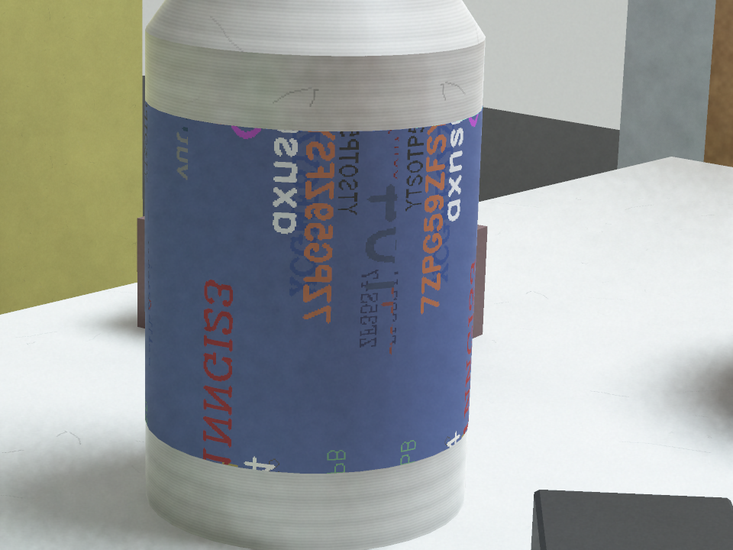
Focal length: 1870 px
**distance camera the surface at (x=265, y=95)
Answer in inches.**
12.2

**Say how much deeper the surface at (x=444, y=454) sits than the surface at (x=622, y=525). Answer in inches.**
2.1

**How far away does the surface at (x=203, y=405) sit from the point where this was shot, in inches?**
13.0

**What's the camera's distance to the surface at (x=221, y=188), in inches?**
12.5

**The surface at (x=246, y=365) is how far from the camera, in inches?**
12.7

